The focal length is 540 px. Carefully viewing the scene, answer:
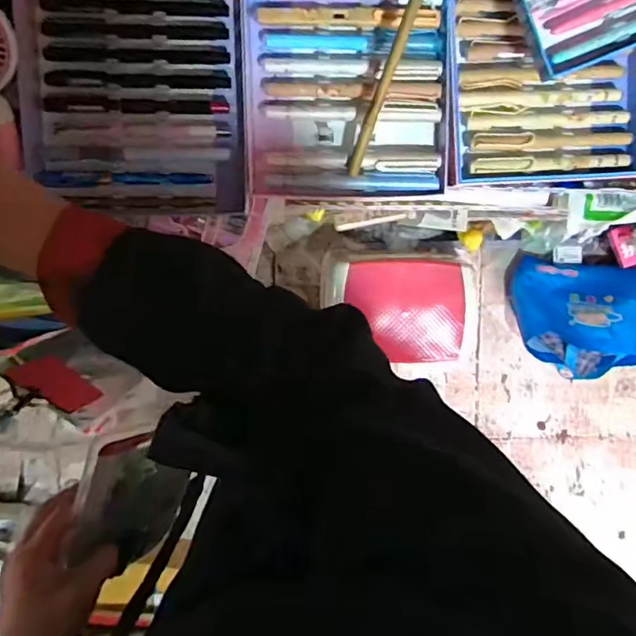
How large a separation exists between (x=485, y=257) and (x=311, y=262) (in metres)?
0.417

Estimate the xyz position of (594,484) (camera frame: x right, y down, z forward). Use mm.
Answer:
(716, 424, 1372)

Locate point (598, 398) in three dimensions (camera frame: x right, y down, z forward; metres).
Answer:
(0.717, 0.203, 1.336)

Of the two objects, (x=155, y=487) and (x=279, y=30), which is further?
(x=155, y=487)

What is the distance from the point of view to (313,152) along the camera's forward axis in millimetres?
438

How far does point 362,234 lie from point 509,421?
23.67 inches

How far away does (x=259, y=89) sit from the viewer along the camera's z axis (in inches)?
16.84

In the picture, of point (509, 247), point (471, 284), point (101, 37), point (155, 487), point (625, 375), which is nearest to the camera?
point (101, 37)

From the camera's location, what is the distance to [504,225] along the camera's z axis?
1.117 meters

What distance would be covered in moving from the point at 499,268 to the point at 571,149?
2.792 feet

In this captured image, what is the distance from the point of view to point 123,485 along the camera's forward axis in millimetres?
468

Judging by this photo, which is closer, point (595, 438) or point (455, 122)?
point (455, 122)

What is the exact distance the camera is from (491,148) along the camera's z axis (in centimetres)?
43.1

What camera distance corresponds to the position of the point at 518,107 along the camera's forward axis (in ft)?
1.406

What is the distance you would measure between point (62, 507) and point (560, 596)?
0.392m

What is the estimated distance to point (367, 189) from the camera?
434 mm

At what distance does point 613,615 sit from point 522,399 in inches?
47.08

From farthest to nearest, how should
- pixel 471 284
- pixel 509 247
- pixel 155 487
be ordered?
pixel 509 247 → pixel 471 284 → pixel 155 487

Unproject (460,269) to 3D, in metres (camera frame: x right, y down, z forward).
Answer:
(0.283, -0.097, 1.030)

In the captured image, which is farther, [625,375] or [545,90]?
[625,375]

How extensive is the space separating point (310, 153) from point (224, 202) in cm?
8.2

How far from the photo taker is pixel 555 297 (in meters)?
1.190

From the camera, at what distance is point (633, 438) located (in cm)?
135.2
